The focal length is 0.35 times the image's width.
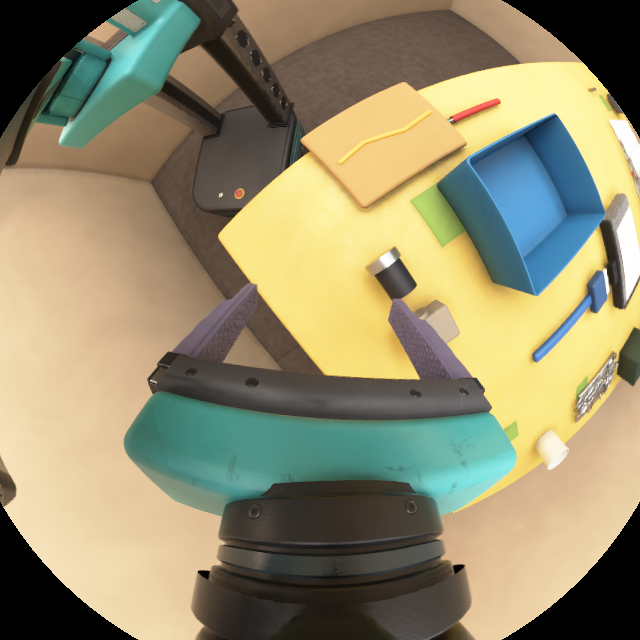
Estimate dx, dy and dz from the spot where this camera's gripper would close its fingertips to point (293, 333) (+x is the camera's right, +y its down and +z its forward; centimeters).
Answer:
(-5.6, 4.3, 22.4)

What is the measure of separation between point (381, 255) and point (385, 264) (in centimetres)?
2.4

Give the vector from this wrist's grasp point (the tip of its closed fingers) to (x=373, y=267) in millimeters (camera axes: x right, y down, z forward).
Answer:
(70, -56, 89)

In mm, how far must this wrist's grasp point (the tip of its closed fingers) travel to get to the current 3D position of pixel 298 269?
204

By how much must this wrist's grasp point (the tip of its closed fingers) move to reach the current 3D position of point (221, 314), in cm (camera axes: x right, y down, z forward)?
(-6.9, 1.3, -7.2)

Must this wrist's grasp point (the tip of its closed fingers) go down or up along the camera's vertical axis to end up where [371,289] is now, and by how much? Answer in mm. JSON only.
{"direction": "up", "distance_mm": 37}

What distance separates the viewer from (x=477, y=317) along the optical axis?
0.360 meters

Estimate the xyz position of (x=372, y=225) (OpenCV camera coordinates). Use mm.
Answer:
(90, -162, 349)

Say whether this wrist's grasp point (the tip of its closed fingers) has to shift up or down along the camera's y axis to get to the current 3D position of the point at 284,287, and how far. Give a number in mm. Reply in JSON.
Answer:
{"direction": "up", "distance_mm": 44}

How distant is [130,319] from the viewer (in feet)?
2.020

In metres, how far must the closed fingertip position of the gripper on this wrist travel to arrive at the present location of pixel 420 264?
0.240

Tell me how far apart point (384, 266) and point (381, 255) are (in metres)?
0.025

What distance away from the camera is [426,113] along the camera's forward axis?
0.242 m

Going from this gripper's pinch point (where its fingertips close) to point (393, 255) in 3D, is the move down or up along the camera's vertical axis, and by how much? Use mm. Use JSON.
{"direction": "up", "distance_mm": 72}

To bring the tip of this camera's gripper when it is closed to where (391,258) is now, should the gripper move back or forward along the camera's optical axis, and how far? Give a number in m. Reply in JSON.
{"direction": "forward", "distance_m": 0.077}

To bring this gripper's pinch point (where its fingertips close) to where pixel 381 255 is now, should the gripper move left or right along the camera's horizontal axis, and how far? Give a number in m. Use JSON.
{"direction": "right", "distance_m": 0.084}

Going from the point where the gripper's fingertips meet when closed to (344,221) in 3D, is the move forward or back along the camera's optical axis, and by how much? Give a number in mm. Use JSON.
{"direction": "forward", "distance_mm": 147}

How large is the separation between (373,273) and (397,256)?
0.139ft

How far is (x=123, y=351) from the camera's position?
21.05 inches

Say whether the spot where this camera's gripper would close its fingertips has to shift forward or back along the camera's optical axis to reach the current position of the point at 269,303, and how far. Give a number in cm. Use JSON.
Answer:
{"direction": "forward", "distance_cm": 21.4}
